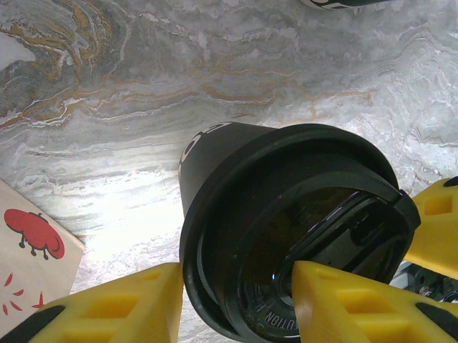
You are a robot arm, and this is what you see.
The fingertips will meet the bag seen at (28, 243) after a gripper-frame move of 10.3 cm left, 2.0 cm down and 4.0 cm forward.
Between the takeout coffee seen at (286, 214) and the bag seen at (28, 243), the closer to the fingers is the takeout coffee.
